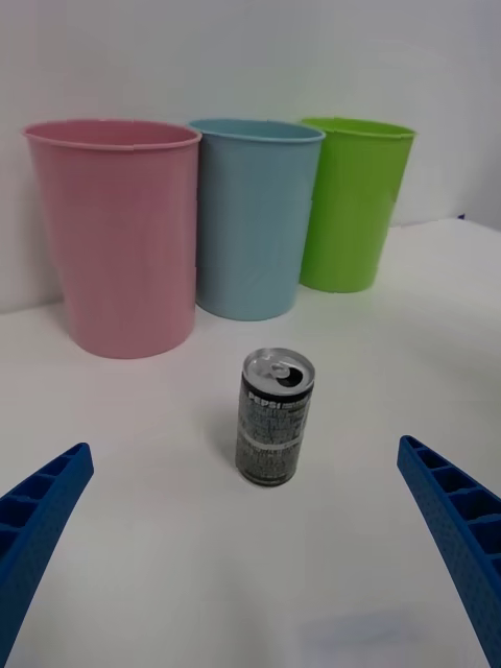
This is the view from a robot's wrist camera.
1. What is the real-world size of the can located at [276, 418] at its longest?
a) 5.2 centimetres b) 11.2 centimetres
b
2. In the real world, how wide is the can located at [276, 418]?
a) 2.4 centimetres b) 5.0 centimetres
b
